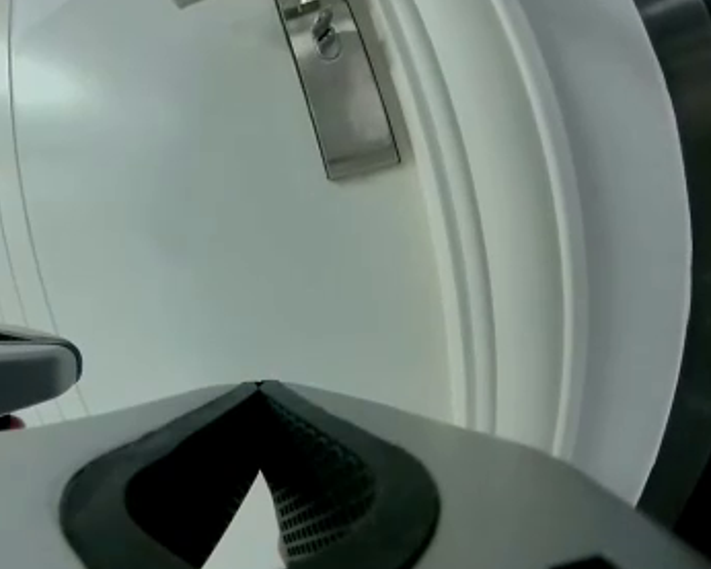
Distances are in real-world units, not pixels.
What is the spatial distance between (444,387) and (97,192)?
17.17 inches

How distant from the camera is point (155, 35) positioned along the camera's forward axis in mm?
217

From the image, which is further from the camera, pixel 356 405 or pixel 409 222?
pixel 409 222

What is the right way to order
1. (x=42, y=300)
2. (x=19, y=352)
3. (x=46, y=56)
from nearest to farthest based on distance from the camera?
1. (x=19, y=352)
2. (x=46, y=56)
3. (x=42, y=300)

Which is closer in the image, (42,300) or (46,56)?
(46,56)

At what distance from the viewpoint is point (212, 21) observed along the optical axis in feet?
0.716

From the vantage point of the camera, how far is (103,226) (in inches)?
10.82

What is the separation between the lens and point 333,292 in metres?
0.292

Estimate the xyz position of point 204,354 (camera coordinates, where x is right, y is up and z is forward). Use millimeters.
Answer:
(-160, -82, 312)

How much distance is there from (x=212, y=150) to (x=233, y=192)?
4.7 centimetres

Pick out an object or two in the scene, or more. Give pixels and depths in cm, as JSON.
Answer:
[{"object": "lock plate", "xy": [352, 99], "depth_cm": 24.3}]

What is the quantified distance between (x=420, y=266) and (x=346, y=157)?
0.116 m

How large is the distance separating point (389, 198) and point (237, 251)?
0.496ft

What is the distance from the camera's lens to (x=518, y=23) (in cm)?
17.9

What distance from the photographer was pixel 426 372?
31.2 centimetres

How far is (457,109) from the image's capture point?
0.724 ft

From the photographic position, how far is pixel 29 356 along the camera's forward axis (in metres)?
0.088

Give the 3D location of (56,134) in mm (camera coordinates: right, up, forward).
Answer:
(-369, 183, 239)
